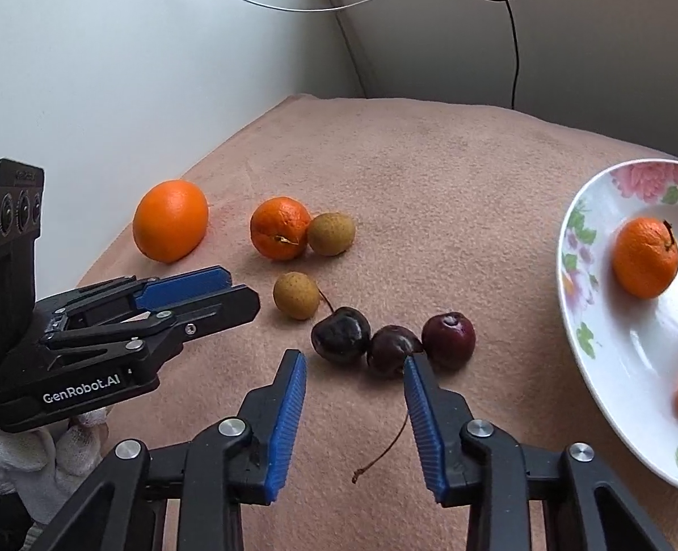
**Which object lies further away from the lens, the surface at (x=232, y=398) or the surface at (x=448, y=30)?**
surface at (x=448, y=30)

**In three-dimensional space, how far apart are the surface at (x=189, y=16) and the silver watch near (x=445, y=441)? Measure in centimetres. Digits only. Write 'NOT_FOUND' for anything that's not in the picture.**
NOT_FOUND

**Is a tangerine in the frame? Yes or no?**
Yes.

